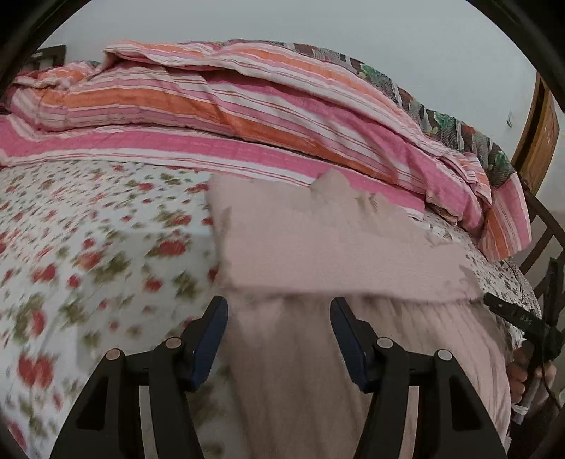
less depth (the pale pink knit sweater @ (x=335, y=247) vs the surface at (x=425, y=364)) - The surface at (x=425, y=364).
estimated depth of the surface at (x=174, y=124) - 0.309 meters.
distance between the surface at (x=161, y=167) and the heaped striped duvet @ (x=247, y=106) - 0.165 meters.
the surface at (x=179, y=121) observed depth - 0.302 meters.
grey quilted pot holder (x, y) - Not visible.
